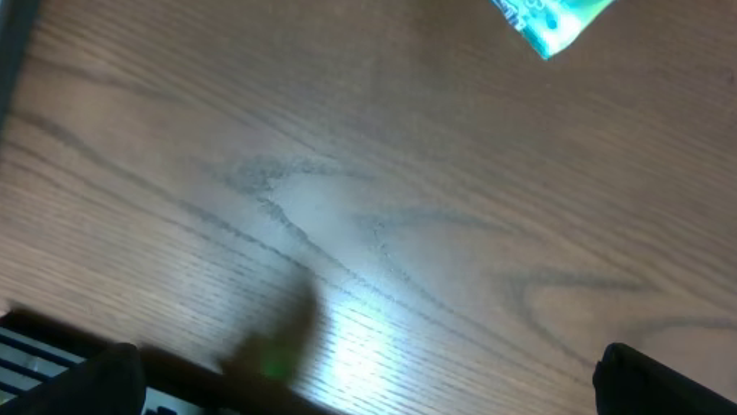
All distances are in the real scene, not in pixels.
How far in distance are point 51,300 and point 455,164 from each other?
0.33 meters

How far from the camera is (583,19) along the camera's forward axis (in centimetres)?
27.3

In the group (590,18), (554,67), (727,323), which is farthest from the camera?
(727,323)

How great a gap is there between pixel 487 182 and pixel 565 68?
0.299 feet

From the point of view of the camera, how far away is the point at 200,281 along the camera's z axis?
0.36 metres

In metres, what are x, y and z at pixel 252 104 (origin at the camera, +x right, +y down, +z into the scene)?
(-0.081, -0.072, 0.326)

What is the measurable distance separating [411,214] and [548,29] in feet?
0.48

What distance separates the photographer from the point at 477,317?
13.89 inches

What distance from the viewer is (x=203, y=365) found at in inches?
14.65

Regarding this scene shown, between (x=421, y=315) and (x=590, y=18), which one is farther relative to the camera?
(x=421, y=315)

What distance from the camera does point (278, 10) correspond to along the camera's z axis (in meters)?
0.31

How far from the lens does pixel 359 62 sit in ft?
1.04

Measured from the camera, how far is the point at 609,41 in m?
0.31

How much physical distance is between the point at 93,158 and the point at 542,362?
1.211 ft

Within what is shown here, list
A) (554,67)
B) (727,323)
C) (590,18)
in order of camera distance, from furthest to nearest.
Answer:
(727,323), (554,67), (590,18)

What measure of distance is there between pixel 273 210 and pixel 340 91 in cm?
9.7

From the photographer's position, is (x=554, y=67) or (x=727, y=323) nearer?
(x=554, y=67)

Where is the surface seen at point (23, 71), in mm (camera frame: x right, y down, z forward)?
(-246, -97, 328)

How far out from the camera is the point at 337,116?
326 millimetres

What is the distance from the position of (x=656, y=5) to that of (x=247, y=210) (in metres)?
0.31

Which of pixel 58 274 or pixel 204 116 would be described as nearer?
pixel 204 116

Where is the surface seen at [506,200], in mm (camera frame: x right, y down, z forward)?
(98, -5, 333)

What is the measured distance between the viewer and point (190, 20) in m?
0.32
